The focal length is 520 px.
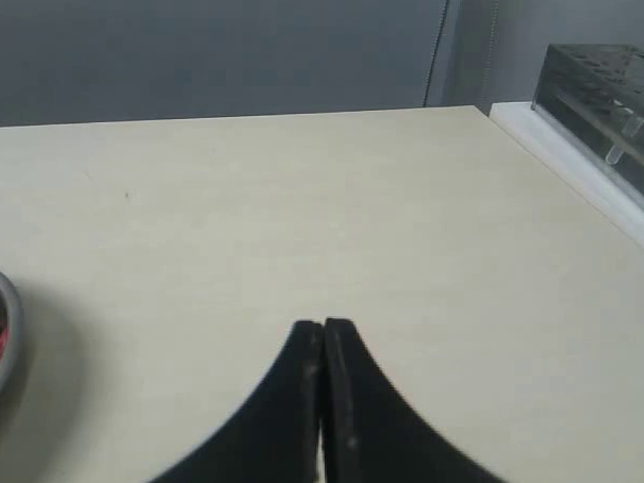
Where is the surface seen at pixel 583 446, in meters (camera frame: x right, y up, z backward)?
(0.148, -0.116, -0.305)

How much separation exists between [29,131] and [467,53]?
2.527ft

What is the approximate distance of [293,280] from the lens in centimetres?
41.2

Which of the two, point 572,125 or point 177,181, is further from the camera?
point 572,125

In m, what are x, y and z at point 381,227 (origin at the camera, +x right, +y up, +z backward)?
(0.054, 0.013, -0.476)

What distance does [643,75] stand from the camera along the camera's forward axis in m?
0.53

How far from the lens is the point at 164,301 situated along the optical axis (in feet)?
1.27

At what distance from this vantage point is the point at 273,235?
1.503 feet

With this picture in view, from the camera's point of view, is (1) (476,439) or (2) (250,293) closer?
(1) (476,439)

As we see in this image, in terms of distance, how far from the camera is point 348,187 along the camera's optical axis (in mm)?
533

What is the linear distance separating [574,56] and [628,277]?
0.28m

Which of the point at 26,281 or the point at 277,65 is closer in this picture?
the point at 26,281

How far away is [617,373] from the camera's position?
1.140 ft

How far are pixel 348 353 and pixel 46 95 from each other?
3.098 feet

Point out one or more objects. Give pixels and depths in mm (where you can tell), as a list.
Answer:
- clear rack [610, 100]
- bowl [7, 326]: 329 mm

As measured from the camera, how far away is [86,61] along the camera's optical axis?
2.807 feet

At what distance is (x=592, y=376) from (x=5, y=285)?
0.38 m

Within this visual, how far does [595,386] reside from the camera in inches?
13.34
